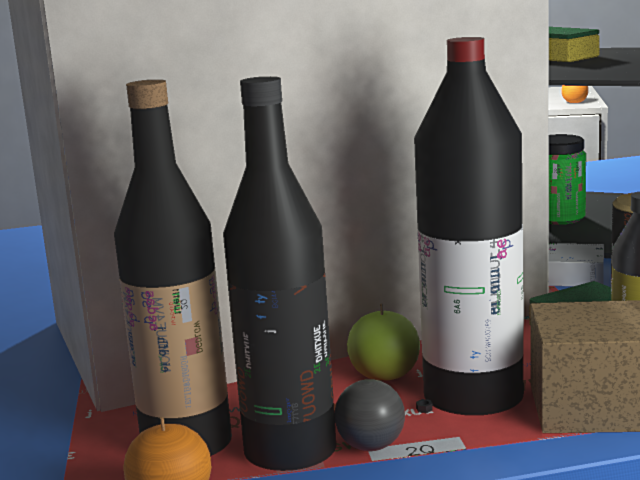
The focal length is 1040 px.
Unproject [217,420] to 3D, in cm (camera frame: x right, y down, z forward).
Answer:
(-8.3, 14.6, 84.5)

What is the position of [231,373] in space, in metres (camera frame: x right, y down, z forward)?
(-0.083, 0.125, 0.976)

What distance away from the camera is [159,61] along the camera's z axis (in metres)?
0.876

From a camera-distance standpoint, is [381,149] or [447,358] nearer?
[447,358]

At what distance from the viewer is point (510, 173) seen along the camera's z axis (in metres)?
0.832

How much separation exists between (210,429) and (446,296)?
0.725 feet

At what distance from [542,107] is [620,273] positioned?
7.98 inches

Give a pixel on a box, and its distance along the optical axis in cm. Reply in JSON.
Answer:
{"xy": [575, 264], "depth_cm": 115.4}

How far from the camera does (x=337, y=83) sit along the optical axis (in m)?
0.942

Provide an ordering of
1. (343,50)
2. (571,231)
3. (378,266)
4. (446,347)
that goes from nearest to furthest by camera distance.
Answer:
1. (446,347)
2. (343,50)
3. (378,266)
4. (571,231)

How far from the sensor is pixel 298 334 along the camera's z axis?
2.575 feet

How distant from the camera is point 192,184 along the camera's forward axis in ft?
3.000

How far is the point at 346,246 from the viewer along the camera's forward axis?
98.8 centimetres

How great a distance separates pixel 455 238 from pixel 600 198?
2.292ft

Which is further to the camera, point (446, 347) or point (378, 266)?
point (378, 266)

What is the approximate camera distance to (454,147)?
32.19 inches

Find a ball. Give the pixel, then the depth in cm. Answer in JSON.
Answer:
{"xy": [369, 415], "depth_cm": 80.7}

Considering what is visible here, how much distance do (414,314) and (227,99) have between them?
0.293 metres

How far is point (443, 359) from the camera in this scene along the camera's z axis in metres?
0.880
